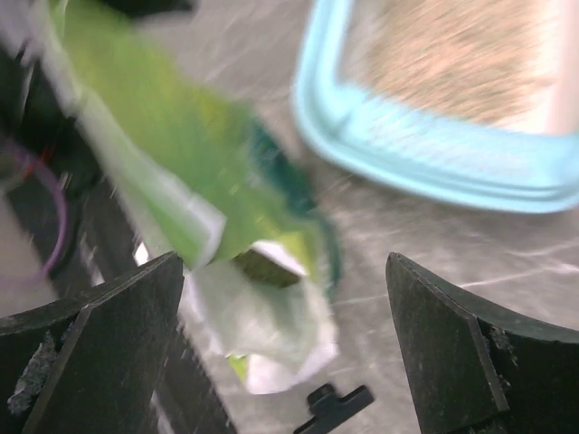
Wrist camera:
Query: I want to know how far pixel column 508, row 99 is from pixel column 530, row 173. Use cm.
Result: It comes to 17.7 centimetres.
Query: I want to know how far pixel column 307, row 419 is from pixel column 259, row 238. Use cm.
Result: It comes to 29.1 centimetres.
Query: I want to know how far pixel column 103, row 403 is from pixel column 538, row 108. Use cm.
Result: It comes to 54.9 centimetres.
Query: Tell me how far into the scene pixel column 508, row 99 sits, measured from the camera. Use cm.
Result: It's about 46.1 centimetres away.
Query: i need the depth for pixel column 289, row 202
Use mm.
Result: Around 305 millimetres.
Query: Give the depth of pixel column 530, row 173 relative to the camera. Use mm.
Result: Roughly 334 millimetres from the viewpoint.
